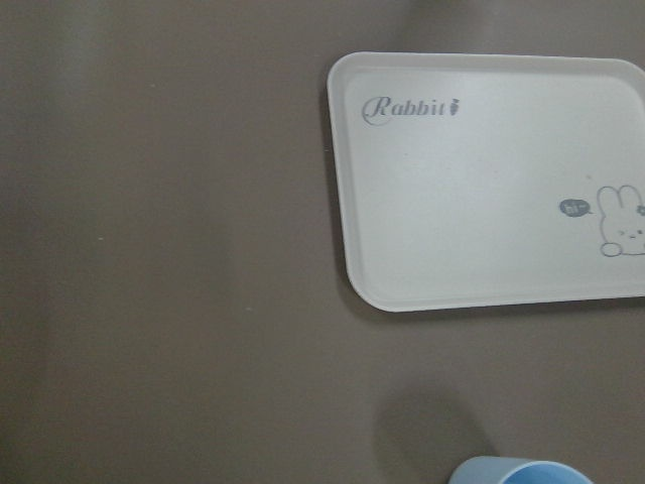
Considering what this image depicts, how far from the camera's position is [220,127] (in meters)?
0.38

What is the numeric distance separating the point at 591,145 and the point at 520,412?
0.792ft

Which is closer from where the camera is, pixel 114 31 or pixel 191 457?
pixel 191 457

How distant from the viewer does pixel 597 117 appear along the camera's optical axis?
0.42m

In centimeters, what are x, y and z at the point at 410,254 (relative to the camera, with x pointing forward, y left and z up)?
(36.7, -6.9, -0.8)

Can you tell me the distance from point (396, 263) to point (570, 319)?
146mm

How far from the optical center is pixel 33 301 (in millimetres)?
325

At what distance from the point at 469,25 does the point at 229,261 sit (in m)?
0.31

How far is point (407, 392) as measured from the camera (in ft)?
1.11

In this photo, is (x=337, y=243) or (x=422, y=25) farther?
(x=422, y=25)

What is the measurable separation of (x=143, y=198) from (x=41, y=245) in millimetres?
78

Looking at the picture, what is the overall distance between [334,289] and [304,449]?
0.11m

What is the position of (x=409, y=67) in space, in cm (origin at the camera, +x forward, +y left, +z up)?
(41.1, -7.6, 15.6)

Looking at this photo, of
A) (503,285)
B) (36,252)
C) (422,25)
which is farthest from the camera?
(422,25)

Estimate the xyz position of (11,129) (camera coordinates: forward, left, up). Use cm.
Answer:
(35.6, 23.7, 8.8)

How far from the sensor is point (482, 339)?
1.171ft

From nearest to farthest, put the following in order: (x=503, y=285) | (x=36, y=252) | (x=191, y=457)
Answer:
(x=191, y=457)
(x=36, y=252)
(x=503, y=285)

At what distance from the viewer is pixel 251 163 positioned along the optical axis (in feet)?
1.22

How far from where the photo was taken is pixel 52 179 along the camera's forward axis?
0.35 m

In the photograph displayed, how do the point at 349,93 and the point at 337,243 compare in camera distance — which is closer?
the point at 337,243

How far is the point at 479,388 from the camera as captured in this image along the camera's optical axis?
0.35 metres

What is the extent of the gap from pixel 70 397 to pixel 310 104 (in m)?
0.28

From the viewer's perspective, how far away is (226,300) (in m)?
0.34
